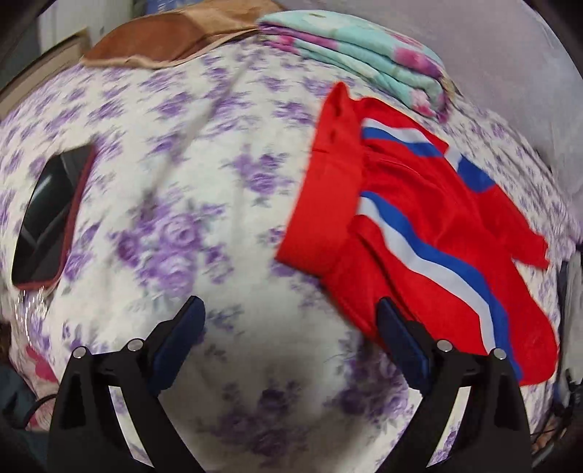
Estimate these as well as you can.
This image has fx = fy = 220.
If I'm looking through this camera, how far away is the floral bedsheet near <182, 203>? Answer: 134 millimeters
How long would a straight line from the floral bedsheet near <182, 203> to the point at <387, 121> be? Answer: 233 millimeters
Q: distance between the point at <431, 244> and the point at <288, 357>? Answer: 129 millimeters
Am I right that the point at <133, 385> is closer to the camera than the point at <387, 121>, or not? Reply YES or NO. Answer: YES
